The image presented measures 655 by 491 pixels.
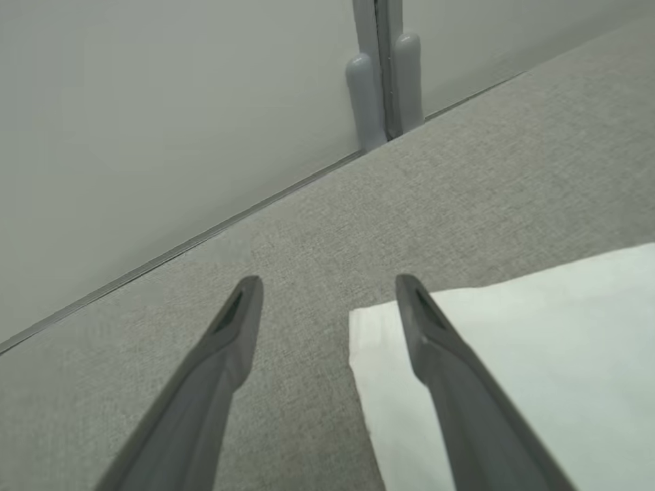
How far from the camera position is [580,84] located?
0.654 feet

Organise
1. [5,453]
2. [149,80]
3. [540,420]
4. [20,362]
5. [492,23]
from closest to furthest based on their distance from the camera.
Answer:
1. [540,420]
2. [5,453]
3. [20,362]
4. [149,80]
5. [492,23]

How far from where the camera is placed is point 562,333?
4.91 inches

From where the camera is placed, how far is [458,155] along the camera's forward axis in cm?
19.1

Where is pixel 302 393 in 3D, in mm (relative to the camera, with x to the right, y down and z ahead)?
(-11, 64, 141)

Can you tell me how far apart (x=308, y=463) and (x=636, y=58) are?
0.985ft

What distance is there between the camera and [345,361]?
0.14m

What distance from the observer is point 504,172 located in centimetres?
17.5

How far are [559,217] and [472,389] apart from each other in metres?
0.13

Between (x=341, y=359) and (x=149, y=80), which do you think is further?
(x=149, y=80)

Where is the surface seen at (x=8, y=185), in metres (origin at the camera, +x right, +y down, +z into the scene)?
(-0.360, -0.068, 0.375)

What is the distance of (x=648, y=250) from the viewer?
13.4 cm

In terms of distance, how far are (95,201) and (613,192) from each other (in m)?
0.53

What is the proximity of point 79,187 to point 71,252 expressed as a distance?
0.12 m

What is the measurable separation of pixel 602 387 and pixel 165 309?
204 millimetres

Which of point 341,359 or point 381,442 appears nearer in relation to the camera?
point 381,442

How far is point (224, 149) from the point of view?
1.540ft

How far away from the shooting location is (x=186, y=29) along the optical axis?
34.5 centimetres

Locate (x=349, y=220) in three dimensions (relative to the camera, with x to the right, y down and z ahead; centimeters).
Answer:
(1.3, -1.3, 18.4)

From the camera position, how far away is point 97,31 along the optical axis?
0.31 metres

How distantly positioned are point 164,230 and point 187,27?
0.29m

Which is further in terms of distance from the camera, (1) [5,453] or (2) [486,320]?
(1) [5,453]

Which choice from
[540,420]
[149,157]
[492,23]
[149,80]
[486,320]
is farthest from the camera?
[492,23]
